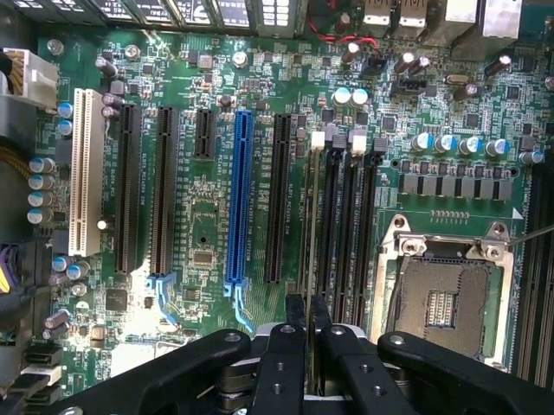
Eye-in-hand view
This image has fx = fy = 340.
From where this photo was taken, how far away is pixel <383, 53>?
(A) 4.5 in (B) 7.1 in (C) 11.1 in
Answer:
B
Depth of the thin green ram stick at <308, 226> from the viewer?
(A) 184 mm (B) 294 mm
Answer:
A
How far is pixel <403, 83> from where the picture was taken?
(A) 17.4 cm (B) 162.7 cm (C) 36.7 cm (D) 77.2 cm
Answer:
A
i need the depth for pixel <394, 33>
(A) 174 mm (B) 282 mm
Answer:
A
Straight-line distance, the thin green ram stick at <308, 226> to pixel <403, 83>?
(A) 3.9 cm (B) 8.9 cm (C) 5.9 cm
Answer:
B
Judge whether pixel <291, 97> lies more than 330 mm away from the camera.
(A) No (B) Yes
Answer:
A
